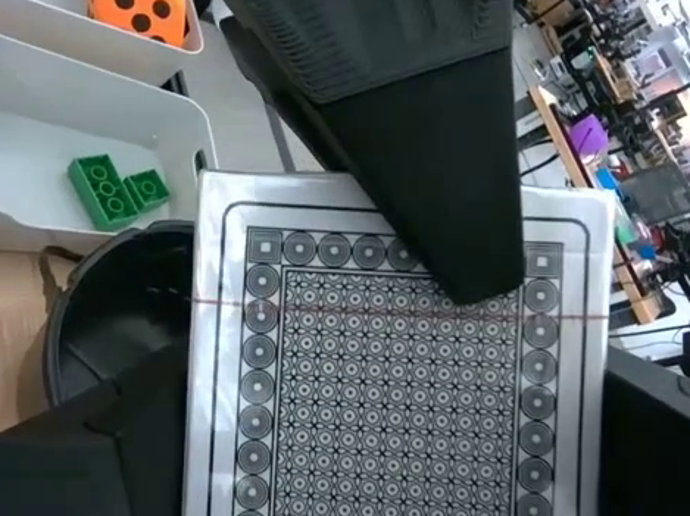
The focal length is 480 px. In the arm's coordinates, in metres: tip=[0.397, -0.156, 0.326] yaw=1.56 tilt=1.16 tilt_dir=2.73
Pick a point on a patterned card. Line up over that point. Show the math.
Patterned card: at (392, 371)
Where the gripper would land: (373, 336)
Gap right in the image ≈ -0.019 m (measured parallel to the ground, though from here the point appears right of the landing spot)
Gap up in the image ≈ -0.020 m
Image right, in the arm's axes = (cos(yaw), sin(yaw)) = (cos(1.56), sin(1.56)) = (0.011, 1.000)
Image up, in the arm's axes = (-sin(yaw), cos(yaw)) = (-1.000, 0.011)
Move = gap right × image right + gap up × image up = -0.019 × (0.011, 1.000) + (-0.020) × (-1.000, 0.011) = (0.020, -0.019) m
Target = tip + move = (0.397, -0.156) + (0.020, -0.019) = (0.417, -0.175) m
Distance to move = √(0.020² + (-0.019)²) = 0.028 m
Lined up before moving (within 0.02 m)? 0.028 ≥ 0.02, so no
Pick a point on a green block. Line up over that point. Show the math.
Green block: at (116, 188)
Where the gripper would land: (373, 336)
Gap right in the image ≈ -0.010 m
Gap up in the image ≈ 0.251 m
Image right, in the arm's axes = (cos(yaw), sin(yaw)) = (cos(1.56), sin(1.56)) = (0.011, 1.000)
Image up, in the arm's axes = (-sin(yaw), cos(yaw)) = (-1.000, 0.011)
Move = gap right × image right + gap up × image up = -0.010 × (0.011, 1.000) + 0.251 × (-1.000, 0.011) = (-0.251, -0.007) m
Target = tip + move = (0.397, -0.156) + (-0.251, -0.007) = (0.146, -0.163) m
Distance to move = √((-0.251)² + (-0.007)²) = 0.251 m
Lined up before moving (within 0.02 m)? 0.251 ≥ 0.02, so no
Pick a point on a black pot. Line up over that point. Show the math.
Black pot: at (112, 332)
Where the gripper would land: (373, 336)
Gap right in the image ≈ 0.029 m (measured parallel to the ground, though from here the point appears left of the landing spot)
Gap up in the image ≈ 0.127 m
Image right, in the arm's axes = (cos(yaw), sin(yaw)) = (cos(1.56), sin(1.56)) = (0.011, 1.000)
Image up, in the arm's axes = (-sin(yaw), cos(yaw)) = (-1.000, 0.011)
Move = gap right × image right + gap up × image up = 0.029 × (0.011, 1.000) + 0.127 × (-1.000, 0.011) = (-0.127, 0.030) m
Target = tip + move = (0.397, -0.156) + (-0.127, 0.030) = (0.270, -0.126) m
Distance to move = √((-0.127)² + 0.030²) = 0.130 m
Lined up before moving (within 0.02 m)? 0.130 ≥ 0.02, so no
